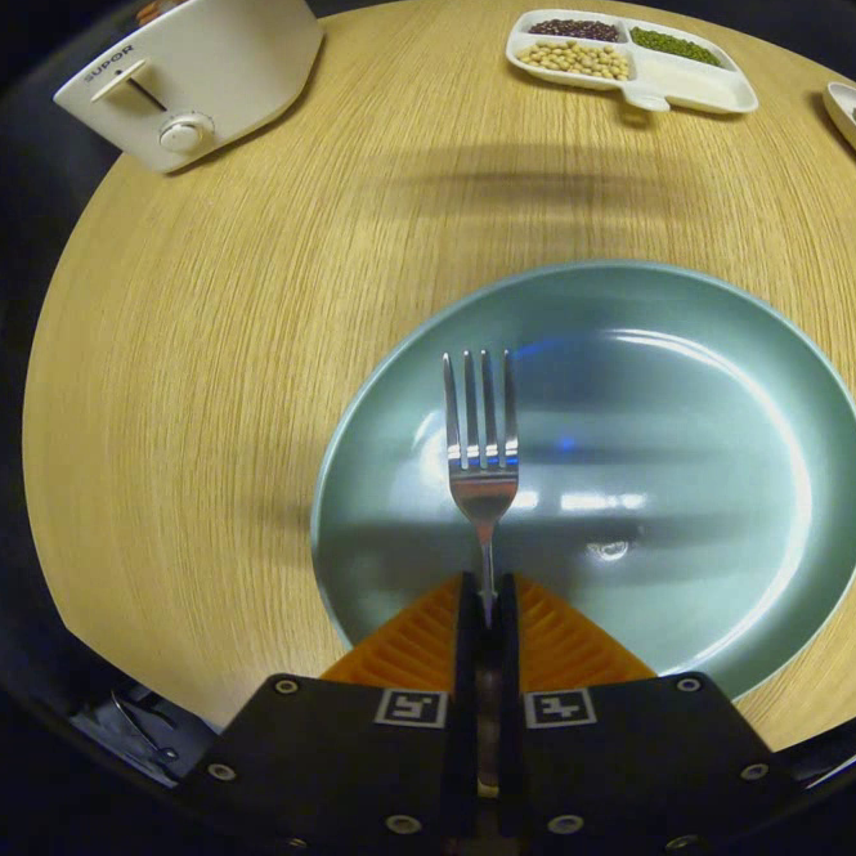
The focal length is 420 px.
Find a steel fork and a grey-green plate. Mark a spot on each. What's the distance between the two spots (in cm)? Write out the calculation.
Steel fork: at (484, 471), depth ≈ 14.4 cm
Grey-green plate: at (690, 512), depth ≈ 15.0 cm
Gap across the image ≈ 8.5 cm
Depth gap = 15.0 - 14.4 = 0.6 cm
Distance = √(gap across the image² + depth gap²) = √(8.5² + 0.6²) = 8.5 cm
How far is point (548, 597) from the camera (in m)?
0.123
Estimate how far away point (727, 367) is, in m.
0.147
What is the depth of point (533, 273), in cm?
13.6
